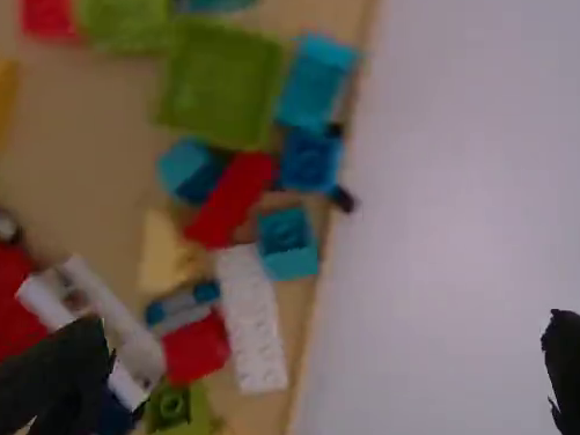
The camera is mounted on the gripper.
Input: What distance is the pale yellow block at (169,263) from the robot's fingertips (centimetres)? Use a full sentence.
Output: The separation between the fingertips and the pale yellow block at (169,263) measures 20cm.
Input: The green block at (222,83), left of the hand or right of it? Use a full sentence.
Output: Measured against the claw, the green block at (222,83) lies left.
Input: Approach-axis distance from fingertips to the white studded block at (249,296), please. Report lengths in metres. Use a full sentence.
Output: Looking down the gripper's axis, the fingertips are behind the white studded block at (249,296) by 0.15m.
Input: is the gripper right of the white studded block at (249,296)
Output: yep
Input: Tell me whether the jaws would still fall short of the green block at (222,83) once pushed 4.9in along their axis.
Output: yep
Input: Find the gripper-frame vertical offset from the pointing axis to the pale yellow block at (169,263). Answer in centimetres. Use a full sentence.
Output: The up/down offset of the pale yellow block at (169,263) from the tool axis, in the end effector's frame, is 9cm down.
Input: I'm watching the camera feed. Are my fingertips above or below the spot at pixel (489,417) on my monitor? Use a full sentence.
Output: The fingertips appear above the spot at pixel (489,417) in the 2D image.
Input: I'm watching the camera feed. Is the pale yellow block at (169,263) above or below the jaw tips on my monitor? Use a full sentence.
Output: The pale yellow block at (169,263) appears above the jaw tips in the photo.
